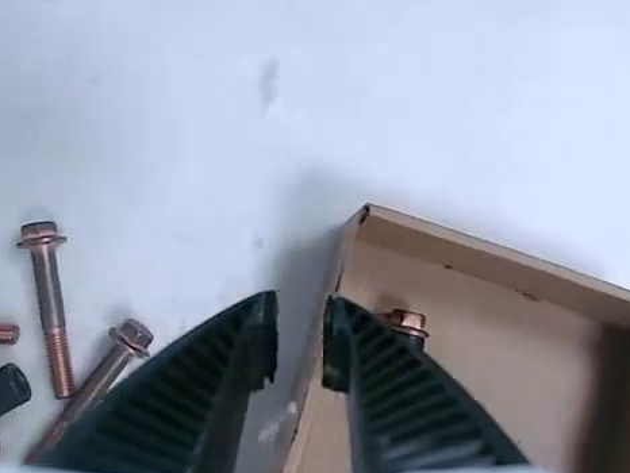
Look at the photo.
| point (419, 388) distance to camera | 10.0 cm |
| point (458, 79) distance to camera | 29.2 cm |
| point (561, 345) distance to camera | 28.8 cm |
